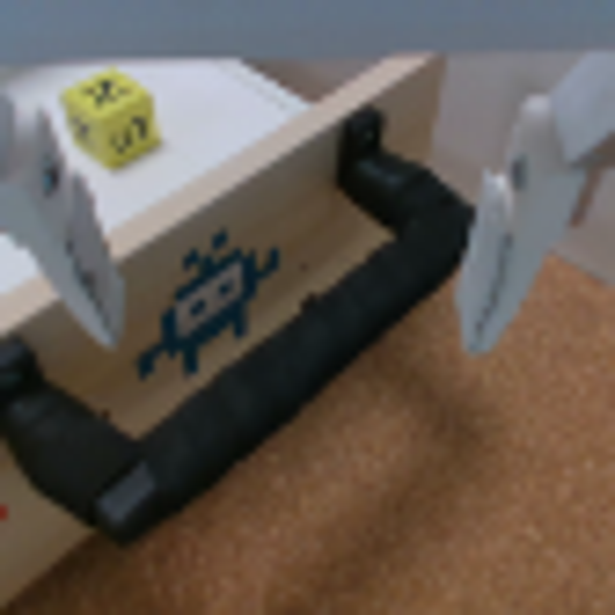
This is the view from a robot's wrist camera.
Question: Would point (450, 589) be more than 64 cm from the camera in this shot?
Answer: No

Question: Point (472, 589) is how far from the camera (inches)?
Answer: 15.7 in

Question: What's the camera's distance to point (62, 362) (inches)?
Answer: 12.0 in

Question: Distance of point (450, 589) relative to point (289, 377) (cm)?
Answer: 18.1 cm

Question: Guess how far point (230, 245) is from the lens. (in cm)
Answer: 34.8 cm

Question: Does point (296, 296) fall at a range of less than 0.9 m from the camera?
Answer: Yes

